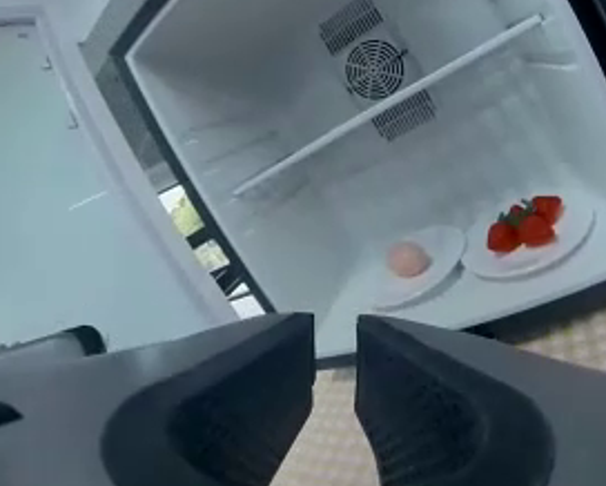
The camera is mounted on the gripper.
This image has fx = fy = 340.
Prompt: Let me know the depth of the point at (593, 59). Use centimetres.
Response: approximately 15.7 cm

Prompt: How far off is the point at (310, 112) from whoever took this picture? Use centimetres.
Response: approximately 48.4 cm

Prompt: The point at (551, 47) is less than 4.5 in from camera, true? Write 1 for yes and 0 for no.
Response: 0

